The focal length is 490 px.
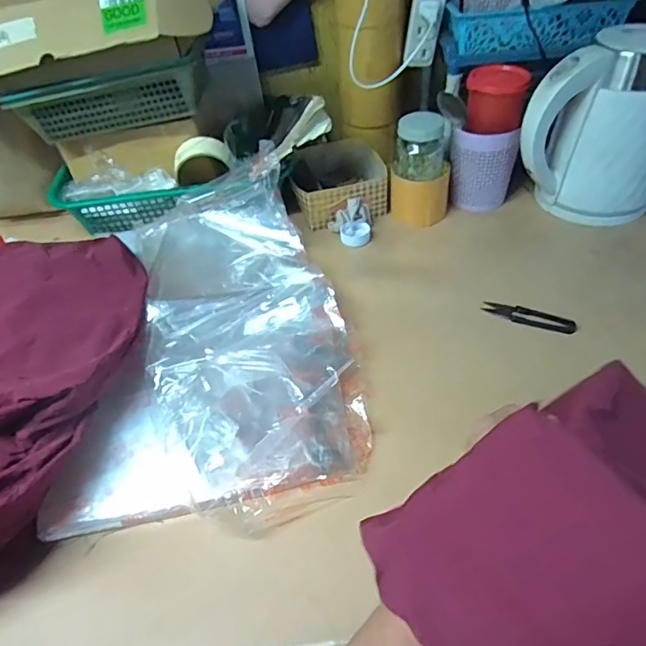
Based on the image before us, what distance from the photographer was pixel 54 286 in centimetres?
53.7

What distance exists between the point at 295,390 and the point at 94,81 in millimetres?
456

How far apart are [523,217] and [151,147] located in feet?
1.796

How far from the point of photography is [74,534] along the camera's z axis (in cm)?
42.9

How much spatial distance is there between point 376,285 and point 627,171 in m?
0.360

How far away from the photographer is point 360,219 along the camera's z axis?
2.291ft

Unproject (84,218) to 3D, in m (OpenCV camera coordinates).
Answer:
(-0.353, -0.155, 0.724)

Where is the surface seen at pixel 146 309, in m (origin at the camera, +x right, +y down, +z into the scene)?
(-0.198, -0.015, 0.551)

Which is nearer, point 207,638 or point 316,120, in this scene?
point 207,638

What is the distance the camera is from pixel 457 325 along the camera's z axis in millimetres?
585

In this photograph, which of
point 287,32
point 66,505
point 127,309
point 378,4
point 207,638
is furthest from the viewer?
point 287,32

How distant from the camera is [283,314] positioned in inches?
21.70

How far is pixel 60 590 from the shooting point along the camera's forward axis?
0.414 meters

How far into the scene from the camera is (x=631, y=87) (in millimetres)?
598

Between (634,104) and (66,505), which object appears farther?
(634,104)

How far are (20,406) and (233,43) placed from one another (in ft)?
2.103

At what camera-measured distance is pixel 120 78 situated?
0.597m

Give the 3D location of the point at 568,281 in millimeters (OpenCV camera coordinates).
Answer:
(297, -50, 592)

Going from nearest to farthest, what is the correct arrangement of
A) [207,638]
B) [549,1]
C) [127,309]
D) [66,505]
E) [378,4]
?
[207,638] < [66,505] < [127,309] < [549,1] < [378,4]

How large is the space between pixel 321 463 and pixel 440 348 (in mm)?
222

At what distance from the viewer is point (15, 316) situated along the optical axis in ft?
1.657

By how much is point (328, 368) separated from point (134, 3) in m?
0.445

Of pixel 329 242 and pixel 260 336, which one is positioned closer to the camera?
pixel 260 336
